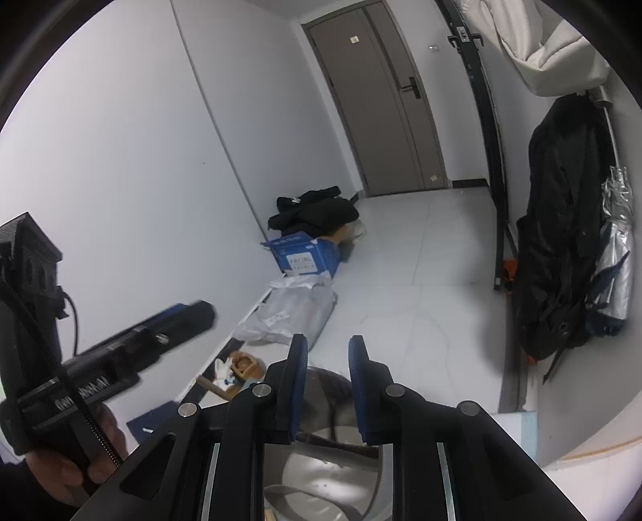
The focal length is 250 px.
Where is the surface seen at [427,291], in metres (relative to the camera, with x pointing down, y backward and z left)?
(0.060, -1.045, -0.448)

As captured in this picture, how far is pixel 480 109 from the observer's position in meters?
1.249

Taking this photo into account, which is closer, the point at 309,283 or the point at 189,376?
the point at 189,376

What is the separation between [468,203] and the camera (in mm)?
1625

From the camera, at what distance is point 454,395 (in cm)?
61.9

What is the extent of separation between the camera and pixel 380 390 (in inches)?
3.14

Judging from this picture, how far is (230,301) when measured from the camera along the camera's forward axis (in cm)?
112.3

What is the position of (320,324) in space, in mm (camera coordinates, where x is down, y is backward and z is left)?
(196, -1043, 30)

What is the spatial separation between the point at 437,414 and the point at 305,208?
1.189m

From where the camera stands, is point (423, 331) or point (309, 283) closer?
point (423, 331)

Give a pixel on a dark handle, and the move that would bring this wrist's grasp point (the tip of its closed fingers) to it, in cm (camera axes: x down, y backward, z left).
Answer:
[348, 446], offset (7.1, -0.3, -1.2)

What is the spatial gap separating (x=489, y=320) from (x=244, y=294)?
1.114 metres

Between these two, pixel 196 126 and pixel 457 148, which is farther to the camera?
pixel 457 148

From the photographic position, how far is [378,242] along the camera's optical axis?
157.5cm

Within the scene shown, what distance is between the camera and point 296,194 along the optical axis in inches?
62.38

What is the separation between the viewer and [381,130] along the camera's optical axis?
195.9 cm

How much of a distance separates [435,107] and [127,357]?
7.734 feet

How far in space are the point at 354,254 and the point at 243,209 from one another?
729 mm
